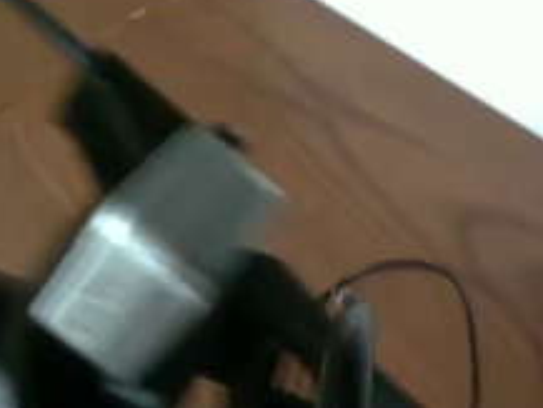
Tell me the distance between the camera and point <201, 56>. I need it in inches.

About 35.9 inches

point <376, 73> vs point <464, 219>, which is further away

Point <376, 73>

What's the depth of point <469, 316> in this frame? I need it in inches.

About 23.4 inches

Find the real distance, not the image one, between point <268, 349> and point <51, 314>. I need it in inches.

About 3.3 inches

Give the depth of point <1, 86> relative to the camera. I need it in inches.

About 37.7 inches

I need the actual distance from point <376, 73> to point <1, 86>, not the on-screen one. I need it in inches.

About 17.3 inches

Does point <268, 349> lie beyond 5 inches of the camera? True or false?

True

